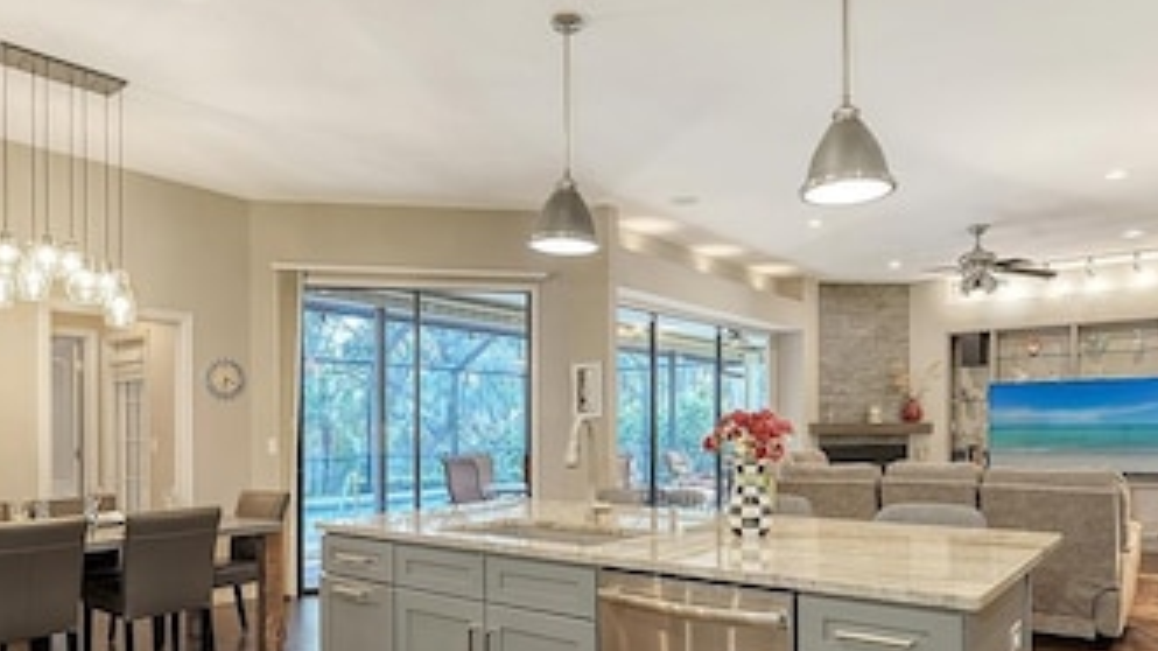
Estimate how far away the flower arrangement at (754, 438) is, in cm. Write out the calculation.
Edges: (705, 436), (786, 451)
Actual span: about 27.6 cm
Span in pixels = sqrt((786 - 705)^2 + (451 - 436)^2) = 82 px
Focal length: about 850 px
Distance from the camera = focal length * actual span / span in pixels = 850 * 27.6 / 82 = 286.1 cm
